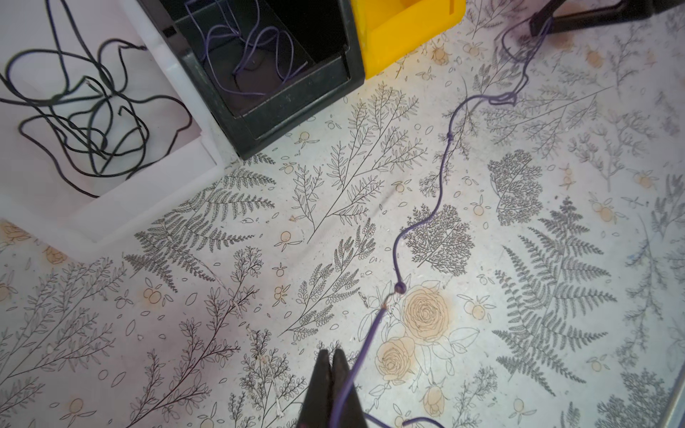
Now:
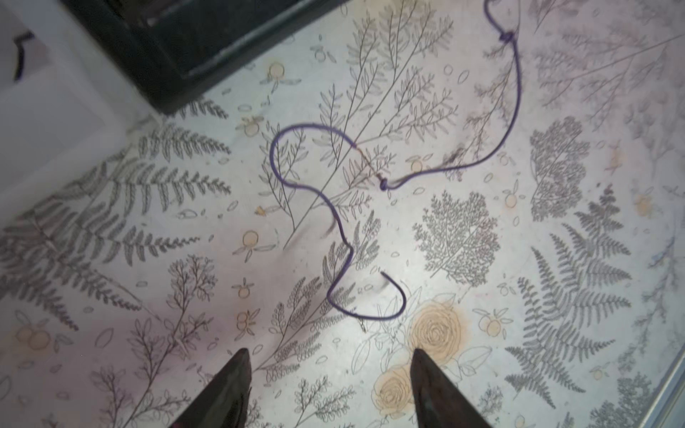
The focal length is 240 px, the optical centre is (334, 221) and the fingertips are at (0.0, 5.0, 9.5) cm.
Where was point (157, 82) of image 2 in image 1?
[242, 144]
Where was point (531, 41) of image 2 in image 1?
[477, 104]
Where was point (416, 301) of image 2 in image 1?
[407, 285]
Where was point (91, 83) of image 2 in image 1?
[214, 145]
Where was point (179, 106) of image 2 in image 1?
[249, 157]
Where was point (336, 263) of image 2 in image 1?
[344, 254]
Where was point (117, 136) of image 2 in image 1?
[219, 171]
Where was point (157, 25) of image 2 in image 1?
[247, 116]
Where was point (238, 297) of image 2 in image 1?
[276, 275]
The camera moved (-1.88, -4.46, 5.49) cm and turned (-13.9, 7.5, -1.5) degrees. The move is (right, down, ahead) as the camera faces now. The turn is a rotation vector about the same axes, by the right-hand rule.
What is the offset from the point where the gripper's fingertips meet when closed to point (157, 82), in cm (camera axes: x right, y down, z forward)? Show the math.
Match in image 1: (242, 144)
Lens distortion: small
Without the rotation = (242, 144) rotated by (13.9, -7.5, 1.5) degrees = (192, 61)
Shift in x = 192 − 157 = 35 px
Pixels from centre = 192 − 334 = -142 px
Depth = (focal length × move right − pixels from centre × move ahead) ÷ shift = (240 × (-1.88) − (-142) × 5.49) ÷ 35 = (-451.2 − (-779.58)) ÷ 35 = 328.38 ÷ 35 = 9.4 cm
Right of the camera ≈ -6.9 cm
Down from the camera ≈ -5.1 cm
Offset = (right, down, depth) − fingertips = (-6.9, -5.1, 9.4) − (0.0, 5.0, 9.5) = (-6.9, -10.1, -0.1) cm
Between the fingers? no
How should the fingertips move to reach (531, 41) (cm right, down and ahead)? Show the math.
Match in image 1: (477, 104)
Lens distortion: small
Without the rotation = (477, 104) rotated by (13.9, -7.5, 1.5) degrees = (460, 37)
Shift in x = 460 − 531 = -71 px
Pixels from centre = 460 − 334 = 126 px
Depth = (focal length × move right − pixels from centre × move ahead) ÷ shift = (240 × (-1.88) − 126 × 5.49) ÷ (-71) = (-451.2 − 691.74) ÷ (-71) = -1142.94 ÷ (-71) = 16.1 cm
Right of the camera ≈ 13.2 cm
Down from the camera ≈ -11.4 cm
Offset = (right, down, depth) − fingertips = (13.2, -11.4, 16.1) − (0.0, 5.0, 9.5) = (13.2, -16.4, 6.6) cm
Between the fingers? no
